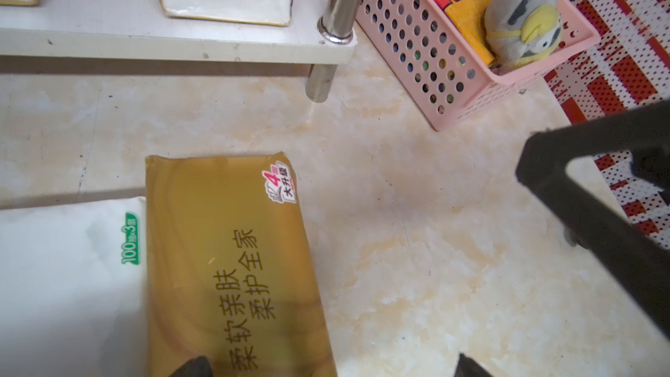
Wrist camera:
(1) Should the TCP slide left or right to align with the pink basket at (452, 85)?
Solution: right
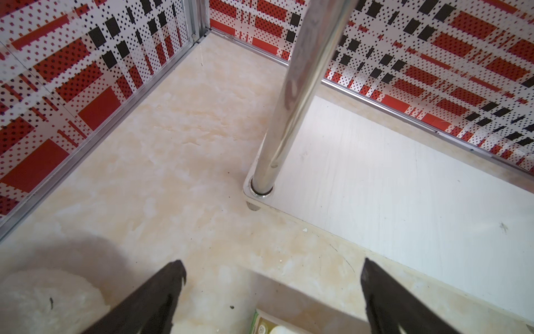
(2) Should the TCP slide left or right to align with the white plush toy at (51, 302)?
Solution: left
